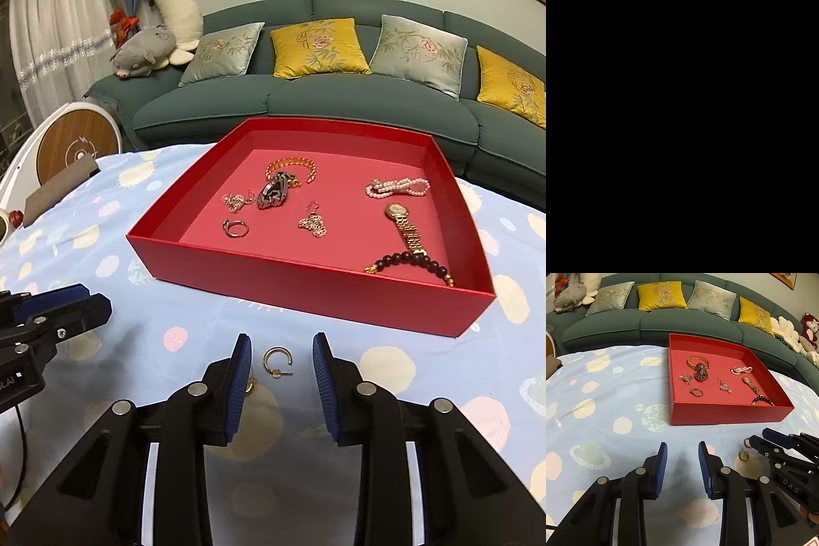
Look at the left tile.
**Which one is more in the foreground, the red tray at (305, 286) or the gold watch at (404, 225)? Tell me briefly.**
Going with the red tray.

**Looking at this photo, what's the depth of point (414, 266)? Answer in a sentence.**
The camera is 17.7 centimetres from point (414, 266).

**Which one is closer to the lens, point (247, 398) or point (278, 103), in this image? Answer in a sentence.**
That would be point (247, 398).

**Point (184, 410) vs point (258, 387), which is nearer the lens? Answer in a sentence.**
That would be point (184, 410).

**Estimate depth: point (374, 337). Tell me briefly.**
14.8 centimetres from the camera.

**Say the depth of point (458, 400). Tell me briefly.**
Maybe 11.1 centimetres.

